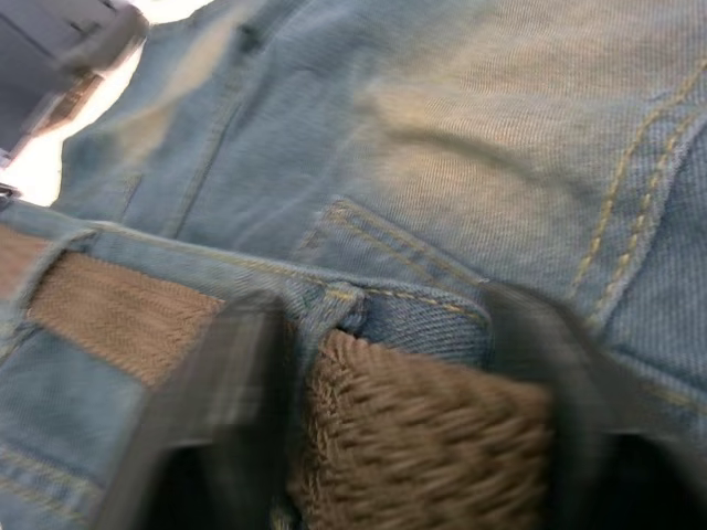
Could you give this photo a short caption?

Woven brown belt on blue jeans

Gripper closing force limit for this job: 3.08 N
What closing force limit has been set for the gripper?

3.08 N

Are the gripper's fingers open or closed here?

Open

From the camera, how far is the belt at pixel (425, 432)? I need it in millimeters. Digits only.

61

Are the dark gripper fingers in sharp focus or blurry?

Blurry

